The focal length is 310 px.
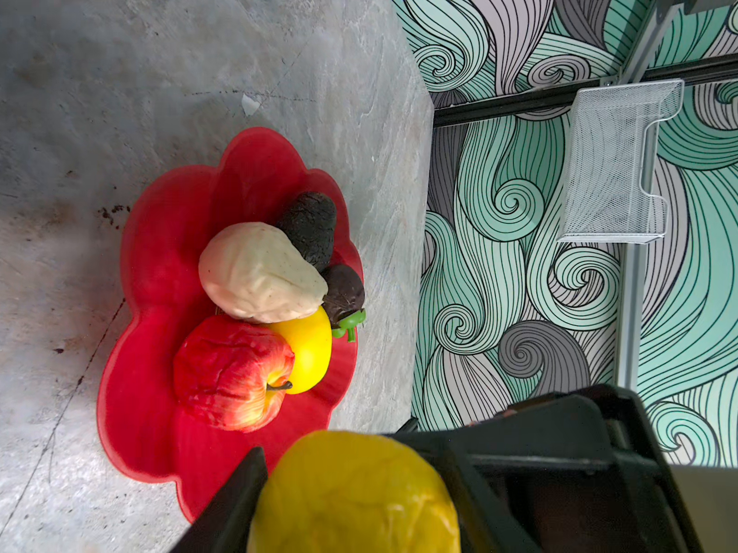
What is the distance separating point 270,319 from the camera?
0.209 m

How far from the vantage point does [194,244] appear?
199 mm

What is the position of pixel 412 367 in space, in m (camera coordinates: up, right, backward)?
(-0.198, 0.098, -0.720)

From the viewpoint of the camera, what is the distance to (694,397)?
23.66 inches

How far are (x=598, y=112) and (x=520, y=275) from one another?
0.327 meters

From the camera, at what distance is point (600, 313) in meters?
0.677

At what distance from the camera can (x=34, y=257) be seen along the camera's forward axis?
0.141 meters

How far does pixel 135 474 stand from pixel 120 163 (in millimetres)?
157

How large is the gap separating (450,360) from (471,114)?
56.8 centimetres

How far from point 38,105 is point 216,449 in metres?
0.207

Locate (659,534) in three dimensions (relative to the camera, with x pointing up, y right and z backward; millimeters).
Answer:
(-67, 81, -90)

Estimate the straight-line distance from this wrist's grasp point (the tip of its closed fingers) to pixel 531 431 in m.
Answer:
0.055

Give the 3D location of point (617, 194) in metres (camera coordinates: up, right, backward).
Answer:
(0.144, 0.463, -0.612)

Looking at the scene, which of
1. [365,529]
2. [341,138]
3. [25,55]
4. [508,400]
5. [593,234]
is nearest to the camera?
[365,529]

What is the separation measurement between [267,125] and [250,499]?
0.278m

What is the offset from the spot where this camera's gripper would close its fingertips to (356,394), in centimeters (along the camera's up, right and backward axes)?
(-11.0, -1.5, -35.9)

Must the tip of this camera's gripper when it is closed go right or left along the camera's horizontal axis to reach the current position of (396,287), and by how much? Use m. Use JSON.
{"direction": "right", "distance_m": 0.056}

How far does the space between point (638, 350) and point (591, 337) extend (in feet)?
0.248

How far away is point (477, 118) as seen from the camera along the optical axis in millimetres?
773

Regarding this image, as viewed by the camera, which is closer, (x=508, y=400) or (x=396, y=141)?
(x=396, y=141)

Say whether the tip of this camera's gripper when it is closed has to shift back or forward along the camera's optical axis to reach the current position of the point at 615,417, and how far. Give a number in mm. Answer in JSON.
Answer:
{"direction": "forward", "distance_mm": 20}

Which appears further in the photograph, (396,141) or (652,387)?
(652,387)

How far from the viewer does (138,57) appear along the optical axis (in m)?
0.180

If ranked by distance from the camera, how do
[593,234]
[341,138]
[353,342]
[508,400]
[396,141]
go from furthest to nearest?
1. [508,400]
2. [593,234]
3. [396,141]
4. [341,138]
5. [353,342]

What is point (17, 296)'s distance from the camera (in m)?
0.136

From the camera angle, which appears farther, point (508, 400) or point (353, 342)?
point (508, 400)

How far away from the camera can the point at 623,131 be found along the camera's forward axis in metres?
0.615
